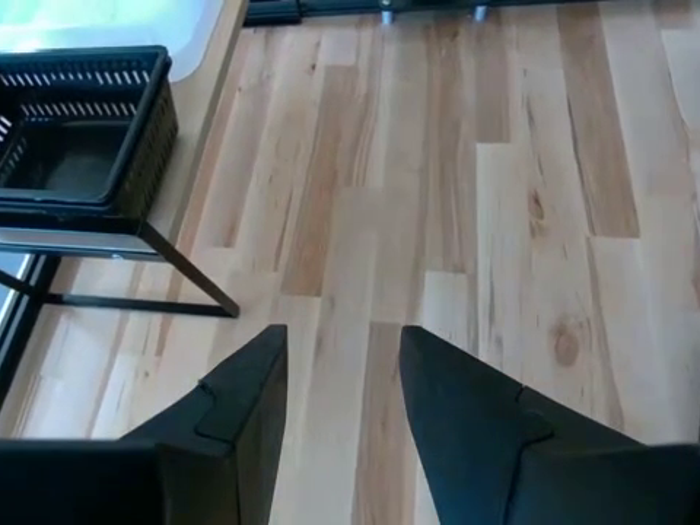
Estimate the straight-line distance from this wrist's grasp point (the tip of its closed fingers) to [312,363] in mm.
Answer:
289

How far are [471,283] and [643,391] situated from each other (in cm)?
14.4

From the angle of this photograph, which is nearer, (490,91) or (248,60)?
(490,91)

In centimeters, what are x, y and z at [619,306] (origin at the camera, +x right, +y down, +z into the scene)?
(21.1, 3.5, 39.0)

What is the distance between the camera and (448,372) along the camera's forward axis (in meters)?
0.081

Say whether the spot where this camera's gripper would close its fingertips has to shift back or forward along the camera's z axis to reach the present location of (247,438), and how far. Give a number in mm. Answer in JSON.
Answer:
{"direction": "back", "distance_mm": 49}

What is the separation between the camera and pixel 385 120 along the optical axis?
50.0 centimetres

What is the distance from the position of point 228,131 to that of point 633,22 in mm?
449

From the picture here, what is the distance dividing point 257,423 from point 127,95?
30.5 centimetres

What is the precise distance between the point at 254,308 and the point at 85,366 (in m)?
0.162

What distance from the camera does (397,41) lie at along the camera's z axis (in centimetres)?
55.1

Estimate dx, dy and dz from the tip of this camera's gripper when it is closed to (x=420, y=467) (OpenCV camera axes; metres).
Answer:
(0.050, 0.130, 0.239)

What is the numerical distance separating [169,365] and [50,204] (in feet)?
0.668

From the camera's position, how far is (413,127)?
0.492 m

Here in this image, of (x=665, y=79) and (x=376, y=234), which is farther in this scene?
(x=665, y=79)

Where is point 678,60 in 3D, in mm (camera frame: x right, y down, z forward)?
(325, -201, 496)

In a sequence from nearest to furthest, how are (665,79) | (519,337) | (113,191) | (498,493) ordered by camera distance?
(498,493) → (113,191) → (519,337) → (665,79)

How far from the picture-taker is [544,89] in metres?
0.498

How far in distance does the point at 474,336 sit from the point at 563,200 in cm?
15.4

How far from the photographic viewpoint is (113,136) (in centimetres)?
32.4

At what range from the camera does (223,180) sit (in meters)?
0.485

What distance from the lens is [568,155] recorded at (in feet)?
1.507

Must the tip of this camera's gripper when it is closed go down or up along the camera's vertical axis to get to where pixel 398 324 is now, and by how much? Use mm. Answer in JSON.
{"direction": "down", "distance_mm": 32}

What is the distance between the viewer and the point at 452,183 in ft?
1.500

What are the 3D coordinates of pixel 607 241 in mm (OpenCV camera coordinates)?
(215, -18, 416)

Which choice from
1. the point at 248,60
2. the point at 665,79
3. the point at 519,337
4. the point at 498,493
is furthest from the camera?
the point at 248,60

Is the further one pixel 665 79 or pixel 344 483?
pixel 665 79
